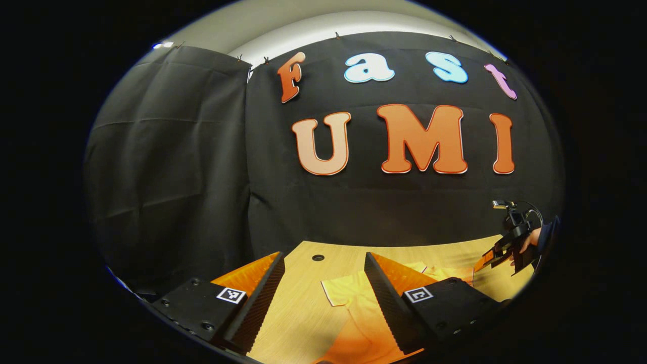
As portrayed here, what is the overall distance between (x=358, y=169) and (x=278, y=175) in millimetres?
430

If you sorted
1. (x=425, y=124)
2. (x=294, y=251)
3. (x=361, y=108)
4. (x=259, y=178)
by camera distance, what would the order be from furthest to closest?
1. (x=259, y=178)
2. (x=294, y=251)
3. (x=361, y=108)
4. (x=425, y=124)

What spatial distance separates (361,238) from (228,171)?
2.601 feet

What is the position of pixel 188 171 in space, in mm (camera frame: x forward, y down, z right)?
(574, -72, -642)

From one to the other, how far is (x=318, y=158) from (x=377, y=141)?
0.948 ft

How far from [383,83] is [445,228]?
0.802 meters

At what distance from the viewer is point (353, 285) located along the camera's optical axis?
0.433m

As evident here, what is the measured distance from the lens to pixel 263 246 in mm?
822

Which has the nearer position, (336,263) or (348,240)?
(336,263)

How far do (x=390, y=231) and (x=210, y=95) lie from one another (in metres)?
1.349

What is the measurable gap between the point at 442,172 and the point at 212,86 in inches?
55.40

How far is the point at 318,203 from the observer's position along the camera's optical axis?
0.804 meters

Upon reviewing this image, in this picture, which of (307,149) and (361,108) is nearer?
(361,108)

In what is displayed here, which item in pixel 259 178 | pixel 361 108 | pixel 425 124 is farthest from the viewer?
pixel 259 178

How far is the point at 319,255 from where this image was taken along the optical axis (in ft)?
2.229

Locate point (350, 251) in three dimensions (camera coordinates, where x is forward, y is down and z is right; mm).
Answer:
(695, 355, 126)

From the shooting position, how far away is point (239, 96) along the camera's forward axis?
884mm

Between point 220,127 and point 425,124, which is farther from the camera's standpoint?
point 220,127

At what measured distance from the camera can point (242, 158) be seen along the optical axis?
85.3cm

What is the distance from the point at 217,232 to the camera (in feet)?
2.118

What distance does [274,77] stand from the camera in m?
0.890

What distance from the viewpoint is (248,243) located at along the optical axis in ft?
2.597

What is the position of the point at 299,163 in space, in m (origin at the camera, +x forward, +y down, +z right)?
(0.806, -0.126, -0.118)
